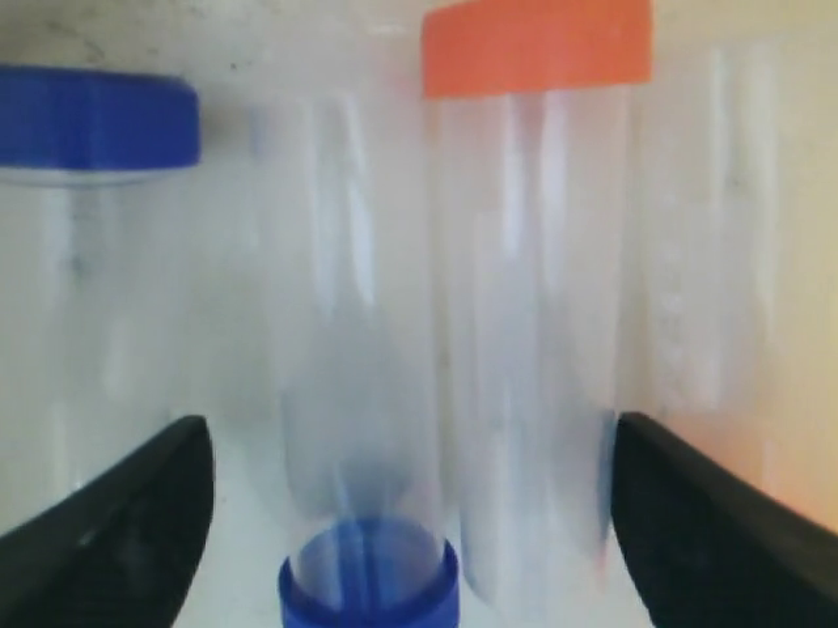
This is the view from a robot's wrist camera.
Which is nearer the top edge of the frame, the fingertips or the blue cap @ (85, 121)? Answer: the blue cap @ (85, 121)
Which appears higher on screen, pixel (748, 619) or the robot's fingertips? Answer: the robot's fingertips
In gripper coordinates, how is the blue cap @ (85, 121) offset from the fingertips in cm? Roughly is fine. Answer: left 4 cm, then up 6 cm, then back 2 cm
